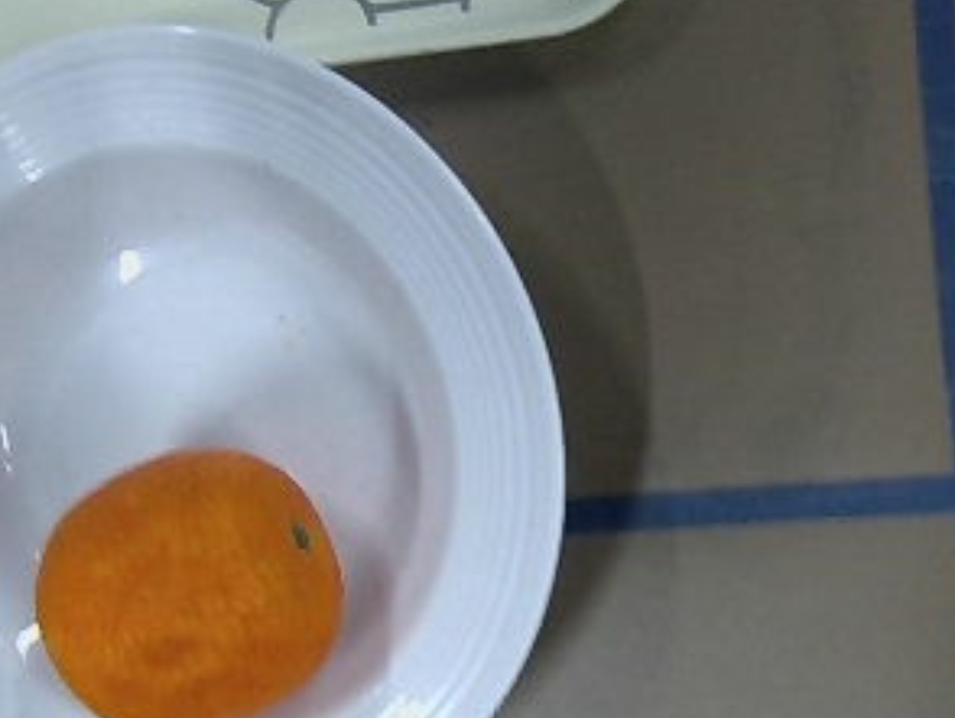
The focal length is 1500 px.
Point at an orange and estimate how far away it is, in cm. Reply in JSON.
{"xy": [193, 586], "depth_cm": 36.5}
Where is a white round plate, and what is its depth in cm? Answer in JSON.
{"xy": [157, 242], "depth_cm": 41.5}
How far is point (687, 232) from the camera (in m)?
0.38
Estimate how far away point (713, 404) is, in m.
0.39
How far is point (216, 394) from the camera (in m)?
0.42
